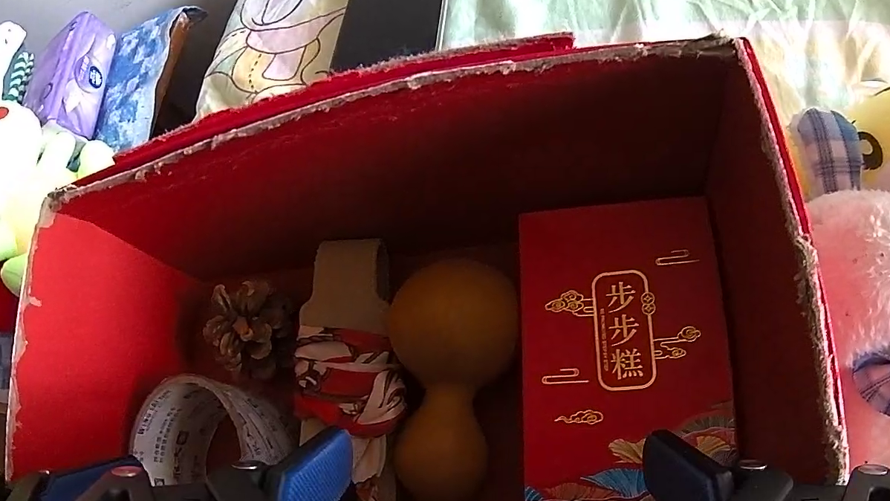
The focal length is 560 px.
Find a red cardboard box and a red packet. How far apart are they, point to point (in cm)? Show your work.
Red cardboard box: pixel (432, 153), depth ≈ 19.5 cm
Red packet: pixel (622, 304), depth ≈ 21.2 cm
Difference in the image plane ≈ 9.0 cm
Depth difference = 21.2 − 19.5 = 1.7 cm
Straight-line distance = √(difference in the image plane² + depth difference²) = √(9.0² + 1.7²) = 9.2 cm
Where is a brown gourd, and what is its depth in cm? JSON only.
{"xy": [453, 317], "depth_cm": 21.5}
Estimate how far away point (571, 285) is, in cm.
21.8
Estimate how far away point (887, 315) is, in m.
0.140
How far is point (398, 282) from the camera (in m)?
0.262
